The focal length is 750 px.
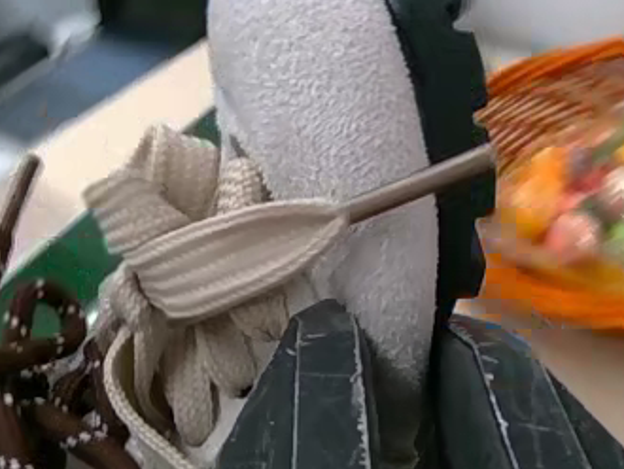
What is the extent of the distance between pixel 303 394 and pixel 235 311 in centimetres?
3.9

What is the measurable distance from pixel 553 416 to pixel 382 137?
1.54 inches

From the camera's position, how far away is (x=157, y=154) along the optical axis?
0.12 meters

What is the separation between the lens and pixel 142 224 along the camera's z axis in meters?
0.11

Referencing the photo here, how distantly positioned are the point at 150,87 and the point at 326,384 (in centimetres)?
76.4

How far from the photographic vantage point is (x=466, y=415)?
0.08 meters

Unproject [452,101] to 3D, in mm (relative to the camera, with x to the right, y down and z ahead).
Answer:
(18, -17, 94)

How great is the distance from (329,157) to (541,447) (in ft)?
0.15

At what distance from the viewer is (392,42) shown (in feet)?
0.30

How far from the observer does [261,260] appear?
0.10 m

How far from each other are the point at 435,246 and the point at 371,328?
0.52 inches

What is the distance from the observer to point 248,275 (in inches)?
4.07

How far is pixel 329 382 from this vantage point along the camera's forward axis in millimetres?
77

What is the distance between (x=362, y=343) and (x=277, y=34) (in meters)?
0.04

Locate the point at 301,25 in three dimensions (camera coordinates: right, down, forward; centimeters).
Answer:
(-0.1, -2.6, 9.5)

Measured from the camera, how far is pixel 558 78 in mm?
535

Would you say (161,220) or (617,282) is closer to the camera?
(161,220)

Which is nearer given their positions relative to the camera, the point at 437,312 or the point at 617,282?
the point at 437,312

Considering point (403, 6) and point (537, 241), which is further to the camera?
point (537, 241)

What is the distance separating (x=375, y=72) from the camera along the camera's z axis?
0.09 metres

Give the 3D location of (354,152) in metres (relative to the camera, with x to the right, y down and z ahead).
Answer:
(0.005, -0.010, 0.093)
